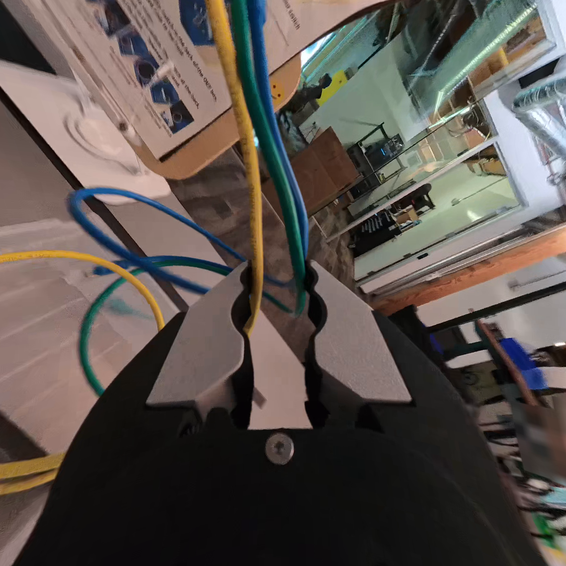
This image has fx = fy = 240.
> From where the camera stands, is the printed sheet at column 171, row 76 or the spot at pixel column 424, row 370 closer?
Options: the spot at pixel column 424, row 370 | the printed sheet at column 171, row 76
the spot at pixel column 424, row 370
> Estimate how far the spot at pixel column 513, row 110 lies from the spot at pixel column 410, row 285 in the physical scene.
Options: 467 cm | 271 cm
271 cm
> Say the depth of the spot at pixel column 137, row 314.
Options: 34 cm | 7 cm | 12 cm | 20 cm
34 cm
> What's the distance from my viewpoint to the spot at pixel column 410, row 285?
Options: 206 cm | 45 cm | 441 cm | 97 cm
441 cm
